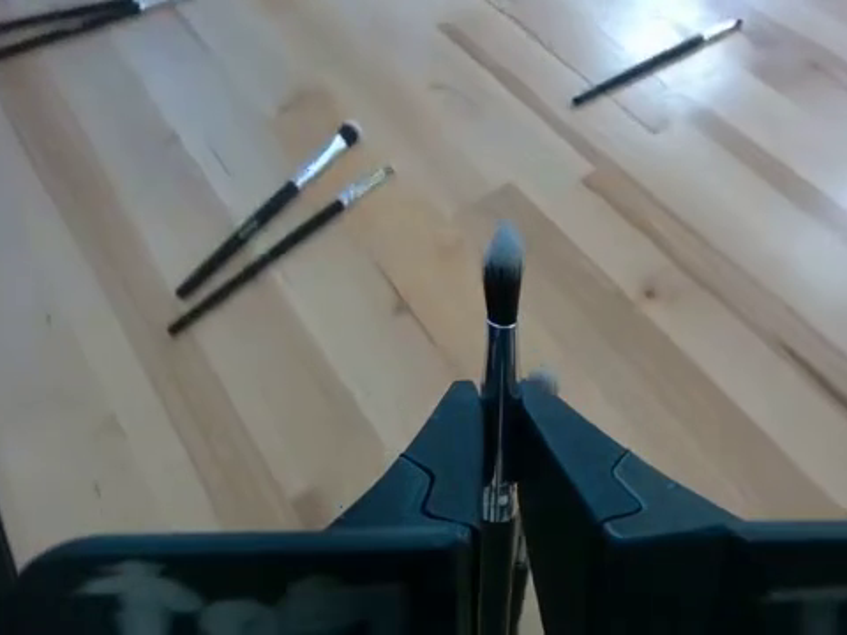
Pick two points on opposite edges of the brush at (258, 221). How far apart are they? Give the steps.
Physical span ≈ 13.6 cm
Endpoints: (181, 297), (357, 126)
Apparent span = √((357 - 181)² + (297 - 126)²) = 245 px
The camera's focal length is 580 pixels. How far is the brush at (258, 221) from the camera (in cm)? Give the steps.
Distance from the camera = focal length · physical span / apparent span = 580 · 13.6 / 245 = 32.2 cm
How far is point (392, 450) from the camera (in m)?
0.241
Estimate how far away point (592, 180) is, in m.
0.312
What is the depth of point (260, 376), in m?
0.258
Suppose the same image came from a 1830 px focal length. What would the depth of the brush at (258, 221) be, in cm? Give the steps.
Distance from the camera = focal length · physical span / apparent span = 1830 · 13.6 / 245 = 101.6 cm
